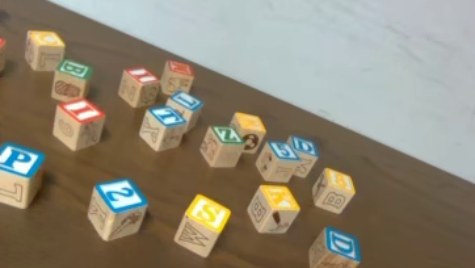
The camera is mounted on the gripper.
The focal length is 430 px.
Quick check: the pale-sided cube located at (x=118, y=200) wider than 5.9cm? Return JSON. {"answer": false}
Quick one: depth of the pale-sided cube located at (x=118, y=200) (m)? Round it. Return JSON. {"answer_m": 0.30}
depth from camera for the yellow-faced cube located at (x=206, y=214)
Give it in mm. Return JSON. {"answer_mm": 321}
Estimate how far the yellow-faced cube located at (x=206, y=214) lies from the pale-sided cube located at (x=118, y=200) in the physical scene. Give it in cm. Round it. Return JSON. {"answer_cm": 7}
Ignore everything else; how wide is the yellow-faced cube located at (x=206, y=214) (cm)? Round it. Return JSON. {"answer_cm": 3}
